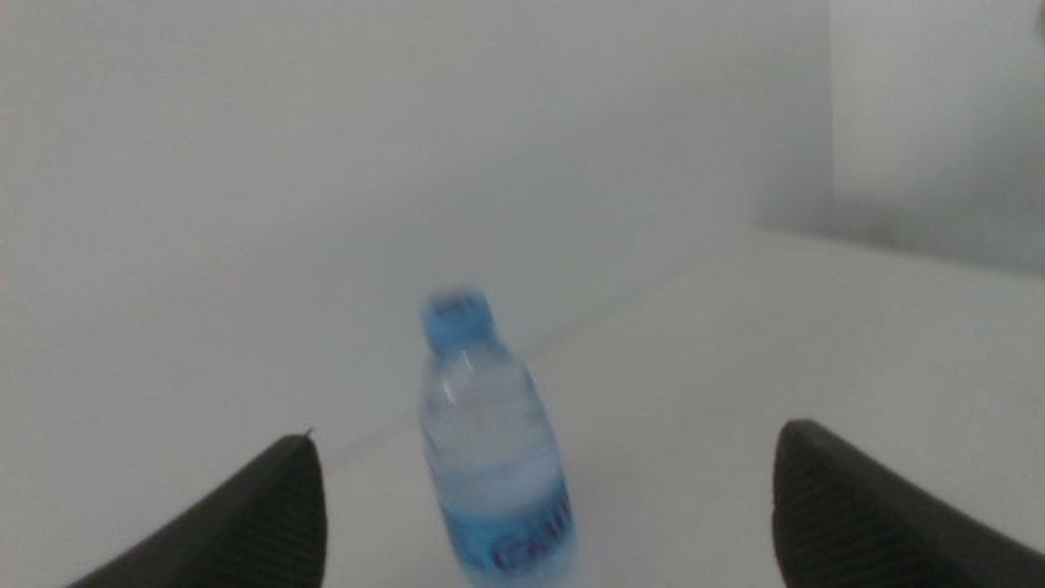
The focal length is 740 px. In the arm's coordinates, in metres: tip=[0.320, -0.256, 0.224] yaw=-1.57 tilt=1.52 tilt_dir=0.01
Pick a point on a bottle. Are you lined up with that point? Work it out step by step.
Bottle: pixel (492, 449)
Where the gripper would land if it went straight down: below the image
Error right in the image ≈ -0.038 m
Error up in the image ≈ 0.182 m
Image right, in the arm's axes = (cos(yaw), sin(yaw)) = (cos(-1.57), sin(-1.57)) = (0.001, -1.000)
Image up, in the arm's axes = (-sin(yaw), cos(yaw)) = (1.000, 0.001)
Move = error right × image right + error up × image up = -0.038 × (0.001, -1.000) + 0.182 × (1.000, 0.001) = (0.182, 0.038) m
Target = tip + move = (0.320, -0.256) + (0.182, 0.038) = (0.502, -0.218) m
Length of the move = √(0.182² + 0.038²) = 0.186 m
Lined up (within 0.02 m)? 0.186 ≥ 0.02, so no
